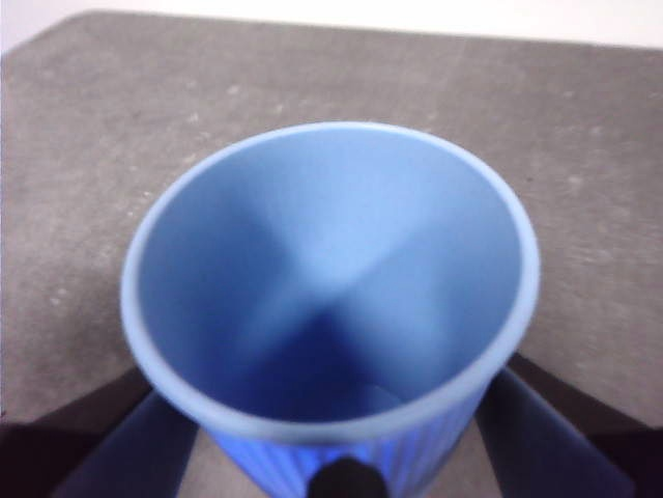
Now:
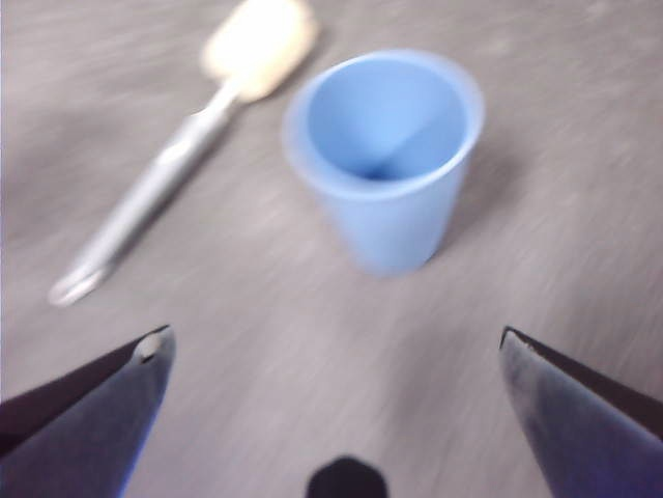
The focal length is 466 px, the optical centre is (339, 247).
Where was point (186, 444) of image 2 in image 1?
out of view
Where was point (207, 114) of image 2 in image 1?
hidden
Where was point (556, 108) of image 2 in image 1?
[553, 277]
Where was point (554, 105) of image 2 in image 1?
[550, 274]
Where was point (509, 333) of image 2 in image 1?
on the gripper
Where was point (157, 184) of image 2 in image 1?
hidden
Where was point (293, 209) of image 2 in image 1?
hidden
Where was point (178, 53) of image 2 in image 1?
hidden
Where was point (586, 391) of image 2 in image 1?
on the gripper
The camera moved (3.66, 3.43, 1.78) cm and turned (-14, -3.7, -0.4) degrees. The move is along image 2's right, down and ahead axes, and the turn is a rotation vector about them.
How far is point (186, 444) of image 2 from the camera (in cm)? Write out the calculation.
Match in image 1: out of view, so can't triangulate
Depth by eye ≈ 25.6 cm
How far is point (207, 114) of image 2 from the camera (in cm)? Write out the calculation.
Match in image 1: hidden, so can't triangulate
Depth by eye ≈ 34.5 cm
